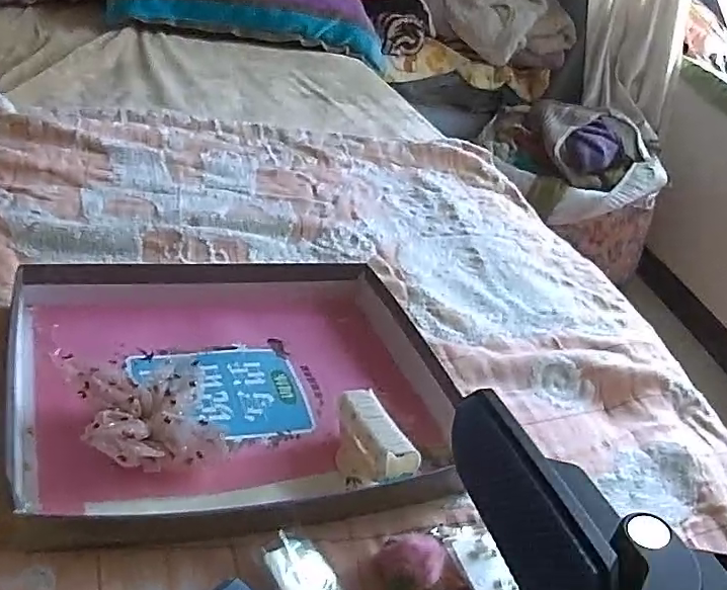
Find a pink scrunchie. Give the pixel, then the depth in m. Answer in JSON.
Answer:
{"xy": [152, 434], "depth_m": 0.350}

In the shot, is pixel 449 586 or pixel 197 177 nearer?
pixel 449 586

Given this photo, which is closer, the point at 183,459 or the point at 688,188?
the point at 183,459

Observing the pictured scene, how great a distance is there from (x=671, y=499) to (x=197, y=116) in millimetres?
750

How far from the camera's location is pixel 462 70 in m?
1.81

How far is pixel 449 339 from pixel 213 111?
516 mm

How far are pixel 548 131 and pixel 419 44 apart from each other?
44.7cm

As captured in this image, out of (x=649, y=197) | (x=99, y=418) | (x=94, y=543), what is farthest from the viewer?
(x=649, y=197)

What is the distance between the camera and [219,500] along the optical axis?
35.7 cm

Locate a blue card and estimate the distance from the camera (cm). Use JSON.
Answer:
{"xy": [226, 388], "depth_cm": 43.0}

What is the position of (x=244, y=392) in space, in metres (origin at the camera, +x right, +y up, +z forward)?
(-0.082, -0.069, 0.432)

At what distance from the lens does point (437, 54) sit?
176.2 cm

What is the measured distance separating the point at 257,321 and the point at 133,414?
0.17m

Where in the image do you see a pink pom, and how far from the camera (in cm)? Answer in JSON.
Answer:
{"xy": [404, 566], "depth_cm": 33.9}

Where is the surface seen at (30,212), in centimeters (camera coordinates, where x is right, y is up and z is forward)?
(-31.0, 7.6, 52.3)

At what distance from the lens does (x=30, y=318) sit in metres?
0.42

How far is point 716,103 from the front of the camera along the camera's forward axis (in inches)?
64.51

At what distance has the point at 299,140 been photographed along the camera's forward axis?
829 mm

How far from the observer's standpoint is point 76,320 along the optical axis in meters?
0.44

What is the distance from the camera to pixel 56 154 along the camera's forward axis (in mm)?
620

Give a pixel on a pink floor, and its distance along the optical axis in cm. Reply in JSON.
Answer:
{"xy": [75, 347], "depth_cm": 41.6}
